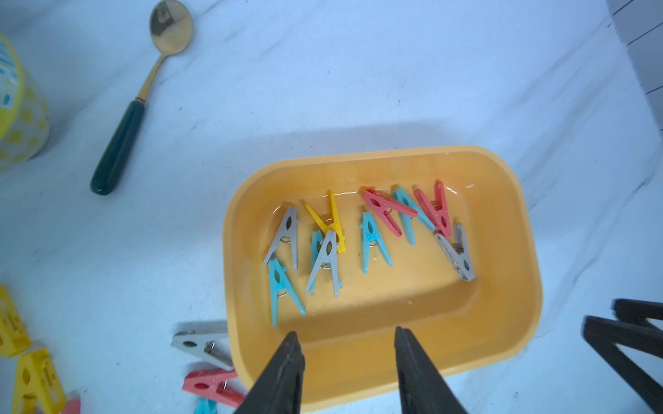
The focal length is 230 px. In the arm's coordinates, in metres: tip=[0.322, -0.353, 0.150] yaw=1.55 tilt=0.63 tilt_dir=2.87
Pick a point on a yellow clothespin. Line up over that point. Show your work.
Yellow clothespin: at (335, 226)
Spot straight below the gripper: (316, 284)
Error right in the picture ≈ 0.016 m
Error up in the picture ≈ 0.051 m
Picture right, in the arm's axes = (cos(yaw), sin(yaw)) = (cos(1.55), sin(1.55)) = (0.021, 1.000)
Picture up, in the arm's axes = (-sin(yaw), cos(yaw)) = (-1.000, 0.021)
Move = error right · picture right + error up · picture up = 0.016 · (0.021, 1.000) + 0.051 · (-1.000, 0.021) = (-0.051, 0.017) m
Goal = tip + move = (0.322, -0.353) + (-0.051, 0.017) = (0.271, -0.336) m
Length of the move = √((-0.051)² + 0.017²) = 0.054 m
Lined up before the move (within 0.02 m)? 0.054 ≥ 0.02, so no
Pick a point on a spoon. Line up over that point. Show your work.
Spoon: at (171, 23)
Spot straight below the gripper: (316, 284)
Error right in the picture ≈ -0.139 m
Error up in the picture ≈ 0.228 m
Picture right, in the arm's axes = (cos(yaw), sin(yaw)) = (cos(1.55), sin(1.55)) = (0.021, 1.000)
Picture up, in the arm's axes = (-sin(yaw), cos(yaw)) = (-1.000, 0.021)
Move = error right · picture right + error up · picture up = -0.139 · (0.021, 1.000) + 0.228 · (-1.000, 0.021) = (-0.231, -0.134) m
Goal = tip + move = (0.322, -0.353) + (-0.231, -0.134) = (0.091, -0.487) m
Length of the move = √((-0.231)² + (-0.134)²) = 0.267 m
Lined up before the move (within 0.02 m)? 0.267 ≥ 0.02, so no
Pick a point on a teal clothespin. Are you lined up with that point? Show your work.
Teal clothespin: at (401, 196)
Spot straight below the gripper: (316, 284)
Error right in the picture ≈ 0.085 m
Error up in the picture ≈ 0.081 m
Picture right, in the arm's axes = (cos(yaw), sin(yaw)) = (cos(1.55), sin(1.55)) = (0.021, 1.000)
Picture up, in the arm's axes = (-sin(yaw), cos(yaw)) = (-1.000, 0.021)
Move = error right · picture right + error up · picture up = 0.085 · (0.021, 1.000) + 0.081 · (-1.000, 0.021) = (-0.079, 0.087) m
Goal = tip + move = (0.322, -0.353) + (-0.079, 0.087) = (0.243, -0.266) m
Length of the move = √((-0.079)² + 0.087²) = 0.118 m
Lined up (within 0.02 m)? 0.118 ≥ 0.02, so no
